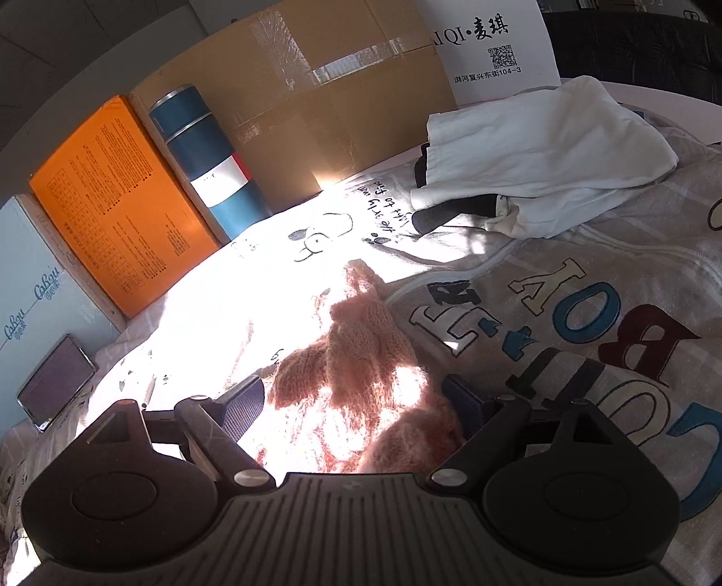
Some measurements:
Prompt: camera to the spot at pixel (202, 304) distance pls
Response: ~302 millimeters

Prompt: camera to the spot at pixel (498, 450) distance pls
Response: ~66 millimeters

Prompt: camera to the spot at pixel (137, 231) distance pls
Response: ~401 millimeters

Prompt: camera to the spot at pixel (272, 194) distance pls
Response: ~450 millimeters

Prompt: camera to the spot at pixel (205, 255) distance pls
Response: ~451 millimeters

Prompt: camera to the spot at pixel (460, 412) distance pls
Response: ~108 millimeters

